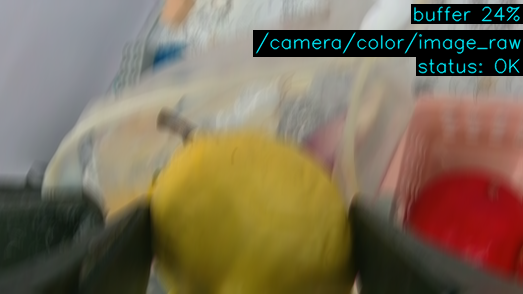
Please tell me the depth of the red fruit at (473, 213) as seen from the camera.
That's 24.6 cm.
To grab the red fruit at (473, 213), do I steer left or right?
Right for the red fruit at (473, 213).
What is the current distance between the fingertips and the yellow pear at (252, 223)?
I estimate 3.3 cm.
